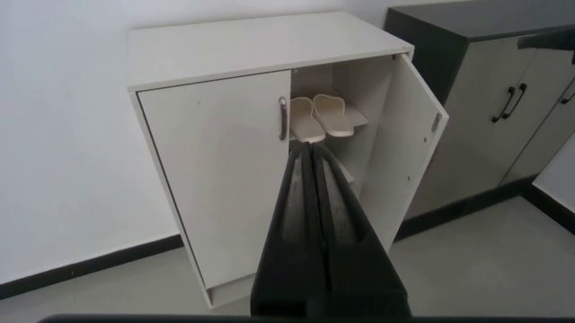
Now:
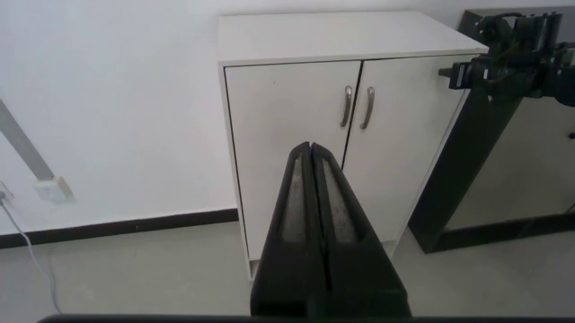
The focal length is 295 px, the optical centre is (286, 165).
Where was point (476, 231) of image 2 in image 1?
[426, 217]
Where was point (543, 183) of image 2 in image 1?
[477, 164]
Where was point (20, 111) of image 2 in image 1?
out of view
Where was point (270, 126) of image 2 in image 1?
[203, 148]
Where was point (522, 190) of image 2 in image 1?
[461, 174]
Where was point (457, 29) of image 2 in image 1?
[383, 27]
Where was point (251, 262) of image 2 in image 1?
[209, 290]
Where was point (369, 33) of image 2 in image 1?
[297, 39]
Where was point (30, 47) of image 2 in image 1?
out of view
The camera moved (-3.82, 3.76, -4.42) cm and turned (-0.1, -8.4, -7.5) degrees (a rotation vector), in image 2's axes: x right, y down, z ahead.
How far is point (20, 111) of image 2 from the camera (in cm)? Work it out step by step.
Match in image 1: out of view, so can't triangulate
Depth by eye ≈ 86.1 cm
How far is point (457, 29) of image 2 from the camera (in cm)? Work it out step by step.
Match in image 1: (383, 27)
Lens distortion: small
Corrected for the turn = (383, 27) rotated by (0.1, 8.4, 7.5) degrees = (453, 35)
Shift in y = 35 − 29 = 6 px, too small to triangulate
Depth by eye ≈ 93.4 cm
